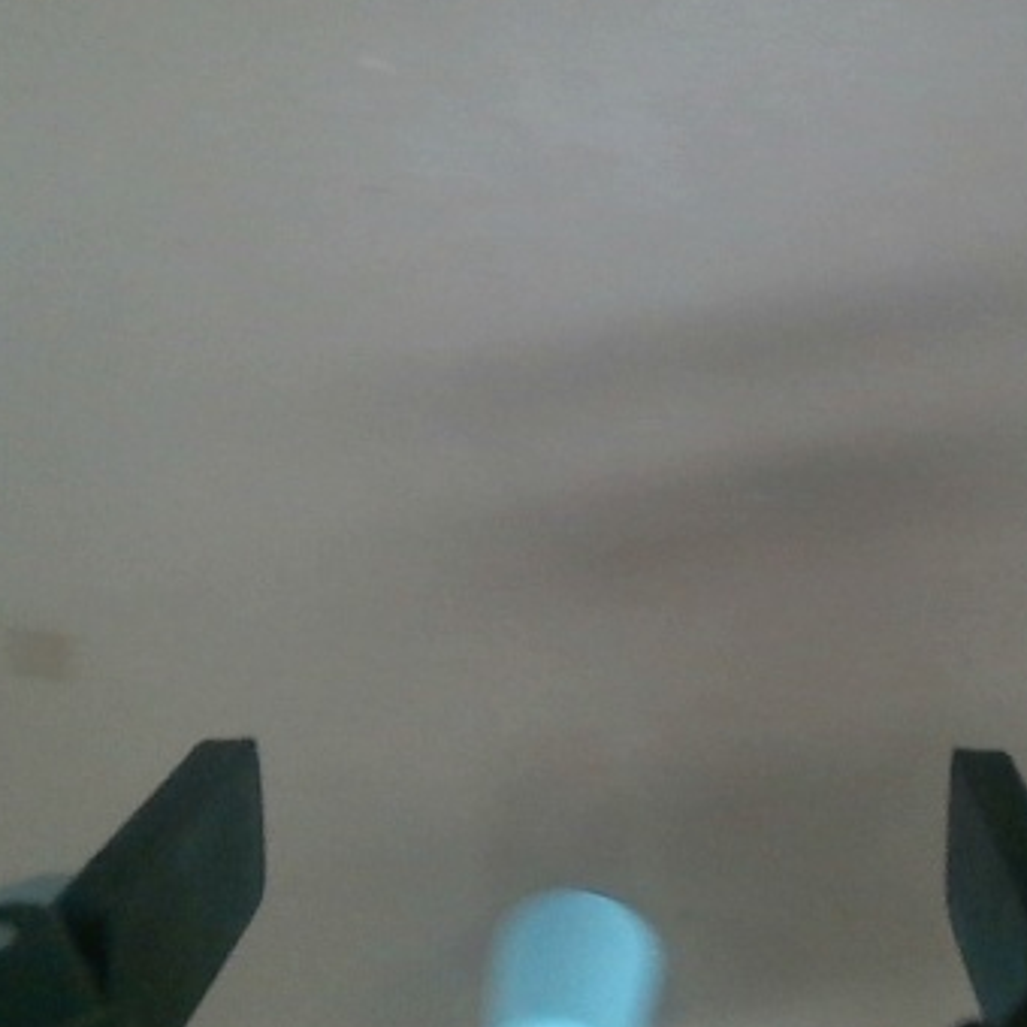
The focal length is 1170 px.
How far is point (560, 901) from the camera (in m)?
0.57
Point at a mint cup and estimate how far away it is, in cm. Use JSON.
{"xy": [575, 962], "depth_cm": 53.3}
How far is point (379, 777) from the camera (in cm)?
56.8
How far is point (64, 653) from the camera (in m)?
0.56
